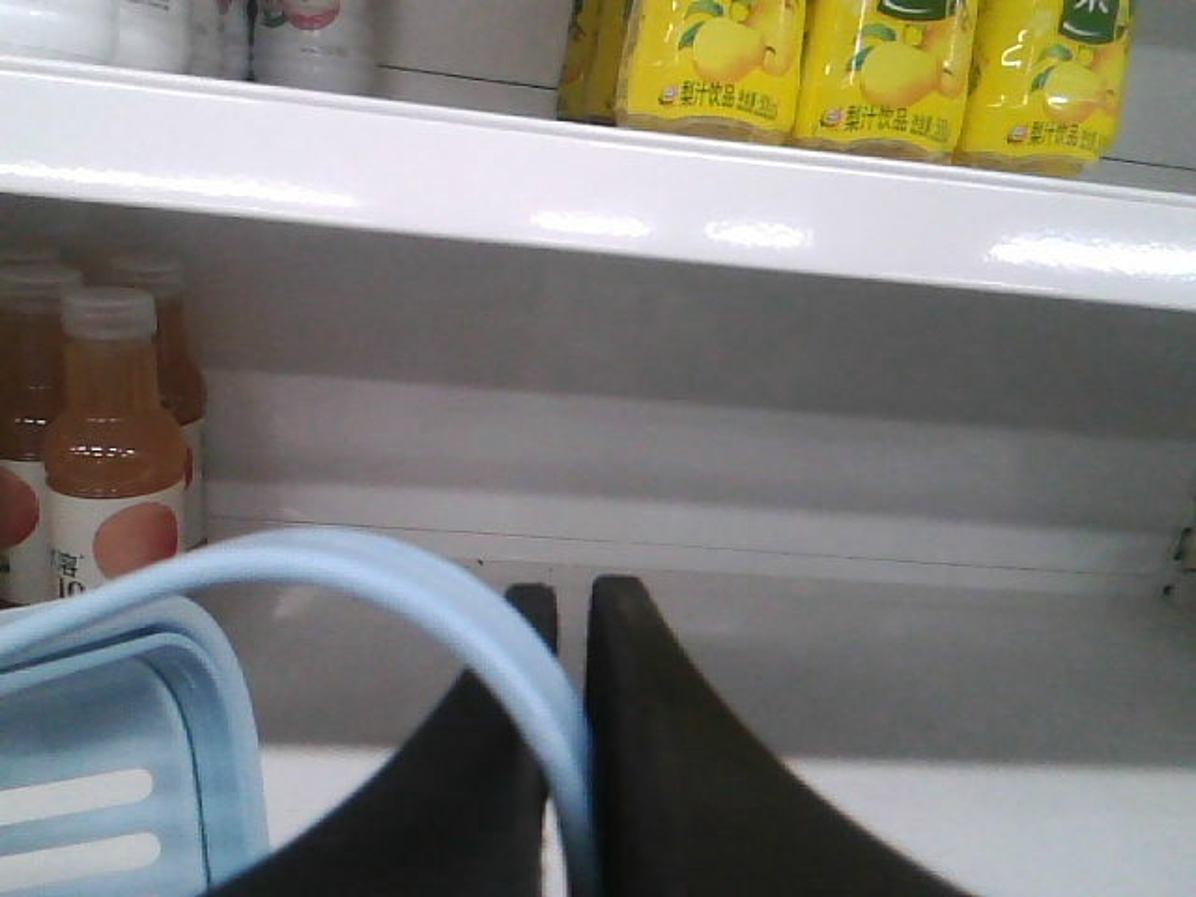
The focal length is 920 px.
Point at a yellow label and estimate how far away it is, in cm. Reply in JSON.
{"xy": [886, 60], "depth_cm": 31.7}
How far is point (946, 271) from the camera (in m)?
0.258
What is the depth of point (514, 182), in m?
0.241
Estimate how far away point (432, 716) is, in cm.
8.1
